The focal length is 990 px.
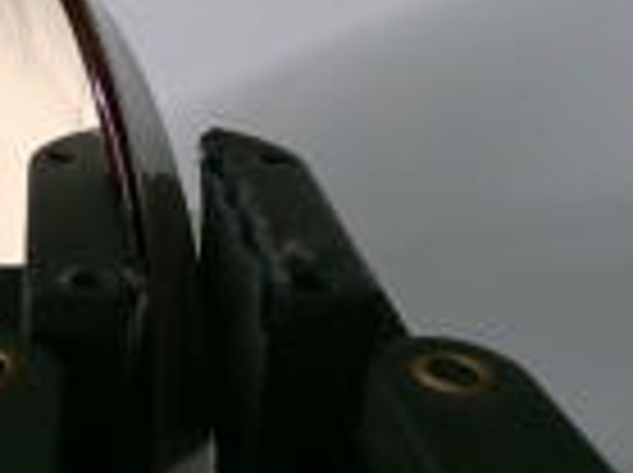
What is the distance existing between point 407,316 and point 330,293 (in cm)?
16.5

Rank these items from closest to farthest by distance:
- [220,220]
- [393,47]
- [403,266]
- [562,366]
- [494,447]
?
[494,447] < [220,220] < [562,366] < [403,266] < [393,47]

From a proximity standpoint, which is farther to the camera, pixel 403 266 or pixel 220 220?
pixel 403 266

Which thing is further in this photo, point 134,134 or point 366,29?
point 366,29

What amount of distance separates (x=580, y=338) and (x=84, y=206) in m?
0.145

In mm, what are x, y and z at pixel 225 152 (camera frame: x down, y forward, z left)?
(-8, 97, 9)

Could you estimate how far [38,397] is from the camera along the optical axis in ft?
0.212

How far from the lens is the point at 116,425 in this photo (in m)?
0.074

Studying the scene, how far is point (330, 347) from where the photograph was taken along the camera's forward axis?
75mm

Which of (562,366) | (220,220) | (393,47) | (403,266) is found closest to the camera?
(220,220)

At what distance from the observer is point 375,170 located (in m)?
0.263

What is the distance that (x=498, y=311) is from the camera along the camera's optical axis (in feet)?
0.735

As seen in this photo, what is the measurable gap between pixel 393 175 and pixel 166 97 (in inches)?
4.40

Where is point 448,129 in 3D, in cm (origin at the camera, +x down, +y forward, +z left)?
(-2.6, 25.2, -3.0)

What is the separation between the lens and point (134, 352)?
0.074 meters

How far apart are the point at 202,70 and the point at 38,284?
26.5 cm

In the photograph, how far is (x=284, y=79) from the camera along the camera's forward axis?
0.301 m

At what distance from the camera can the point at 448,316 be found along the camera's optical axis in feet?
0.759

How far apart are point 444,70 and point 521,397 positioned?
0.197m

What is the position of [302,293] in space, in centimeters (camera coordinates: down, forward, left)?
(0.4, 7.4, 0.1)

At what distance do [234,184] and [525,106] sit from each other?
0.525 feet

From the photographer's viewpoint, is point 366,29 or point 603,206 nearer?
point 603,206

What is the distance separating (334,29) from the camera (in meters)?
0.294
